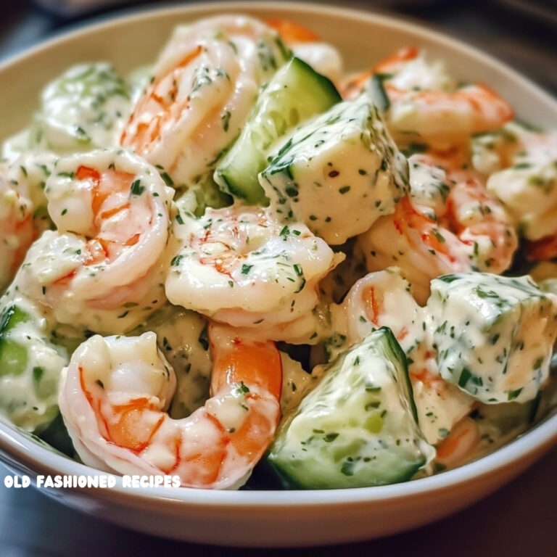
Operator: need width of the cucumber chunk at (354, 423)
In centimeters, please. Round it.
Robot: Something like 3 cm.
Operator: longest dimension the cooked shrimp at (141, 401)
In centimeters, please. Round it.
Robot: Probably 5 cm.
